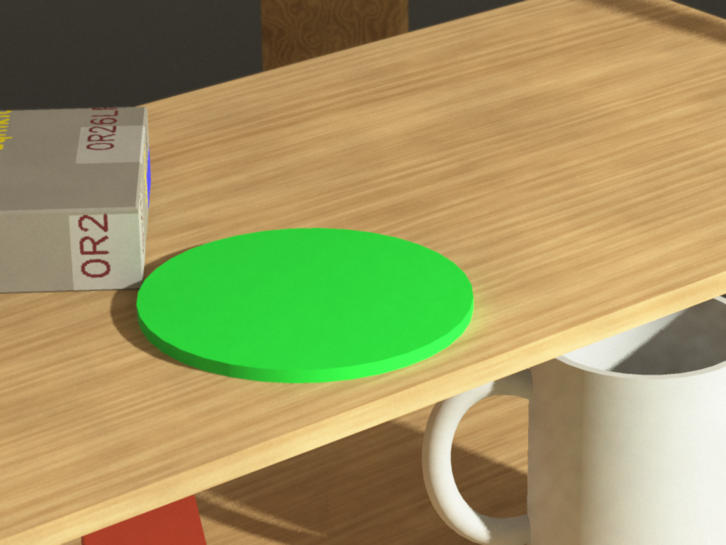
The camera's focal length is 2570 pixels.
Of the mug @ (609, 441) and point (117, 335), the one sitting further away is the mug @ (609, 441).
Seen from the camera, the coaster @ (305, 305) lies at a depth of 731 mm.
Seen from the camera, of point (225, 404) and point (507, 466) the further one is point (507, 466).
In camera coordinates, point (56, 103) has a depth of 3536 mm.
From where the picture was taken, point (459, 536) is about 931 mm away.
